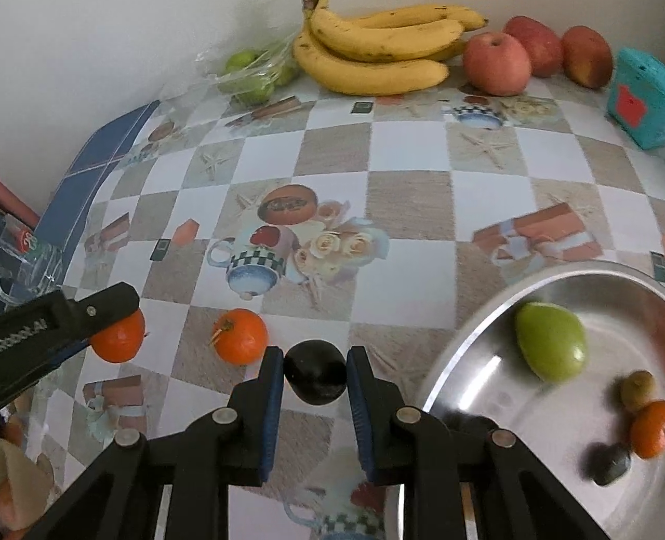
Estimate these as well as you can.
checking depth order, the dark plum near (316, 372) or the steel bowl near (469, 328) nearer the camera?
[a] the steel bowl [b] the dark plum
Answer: b
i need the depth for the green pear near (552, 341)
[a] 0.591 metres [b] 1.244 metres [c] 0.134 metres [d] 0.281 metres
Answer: c
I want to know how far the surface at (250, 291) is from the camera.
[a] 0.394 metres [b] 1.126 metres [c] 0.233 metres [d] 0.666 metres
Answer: c
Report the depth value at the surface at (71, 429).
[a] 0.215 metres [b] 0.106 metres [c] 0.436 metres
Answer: a
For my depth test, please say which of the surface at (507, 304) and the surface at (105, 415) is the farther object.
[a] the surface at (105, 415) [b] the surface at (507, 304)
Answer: a
